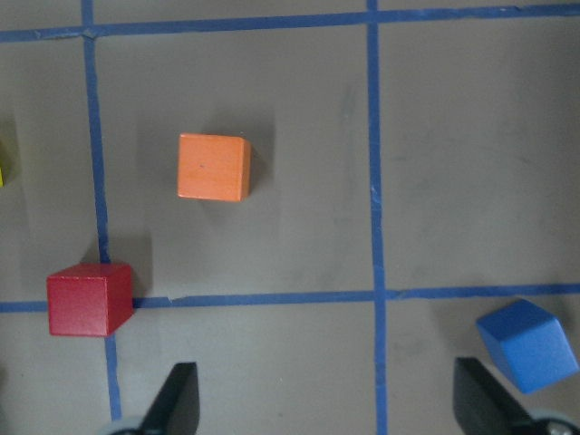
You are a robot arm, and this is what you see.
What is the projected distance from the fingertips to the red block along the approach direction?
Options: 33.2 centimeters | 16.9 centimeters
16.9 centimeters

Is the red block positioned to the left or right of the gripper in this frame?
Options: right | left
left

